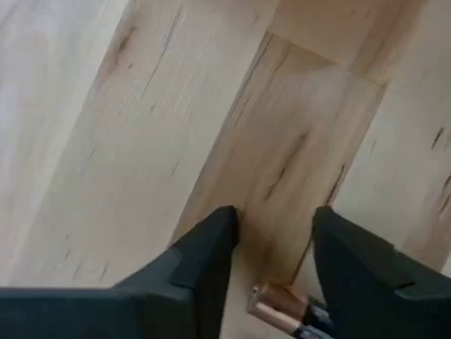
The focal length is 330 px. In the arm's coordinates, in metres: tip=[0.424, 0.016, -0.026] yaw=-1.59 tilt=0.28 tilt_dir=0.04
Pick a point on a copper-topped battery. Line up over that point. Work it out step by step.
Copper-topped battery: pixel (273, 308)
Where the gripper would land: (276, 223)
Offset right in the image: about -0.002 m
Offset up in the image: about -0.020 m
Image right, in the arm's axes = (cos(yaw), sin(yaw)) = (cos(-1.59), sin(-1.59)) = (-0.019, -1.000)
Image up, in the arm's axes = (-sin(yaw), cos(yaw)) = (1.000, -0.019)
Move = offset right * image right + offset up * image up = -0.002 * (-0.019, -1.000) + (-0.020) * (1.000, -0.019) = (-0.020, 0.002) m
New position = tip + move = (0.424, 0.016) + (-0.020, 0.002) = (0.404, 0.018) m
Distance to move = sqrt((-0.020)^2 + 0.002^2) = 0.02010 m
Lined up to begin with (within 0.02 m)? 0.02010 >= 0.02, so no
